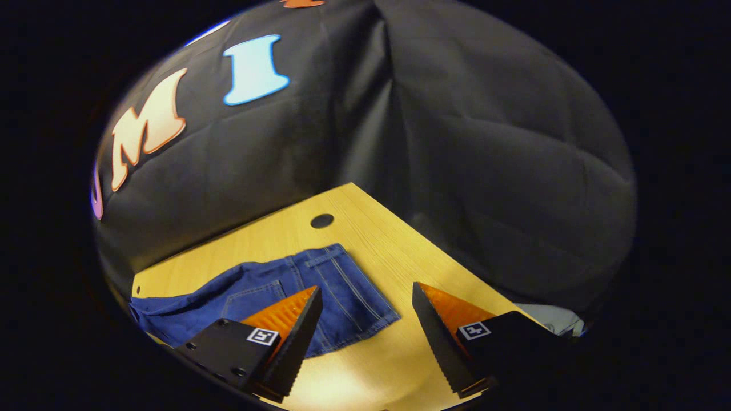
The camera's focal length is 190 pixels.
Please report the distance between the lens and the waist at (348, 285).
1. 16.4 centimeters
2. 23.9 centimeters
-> 2.
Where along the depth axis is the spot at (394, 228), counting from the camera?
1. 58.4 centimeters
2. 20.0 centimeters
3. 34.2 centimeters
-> 3.
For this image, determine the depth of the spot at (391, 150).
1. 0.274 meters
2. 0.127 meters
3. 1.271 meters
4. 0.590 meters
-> 4.
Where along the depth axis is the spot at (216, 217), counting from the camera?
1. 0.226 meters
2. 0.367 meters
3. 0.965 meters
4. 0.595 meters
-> 2.
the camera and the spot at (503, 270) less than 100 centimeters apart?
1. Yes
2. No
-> 1.
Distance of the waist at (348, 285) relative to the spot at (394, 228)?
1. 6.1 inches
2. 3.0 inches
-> 1.
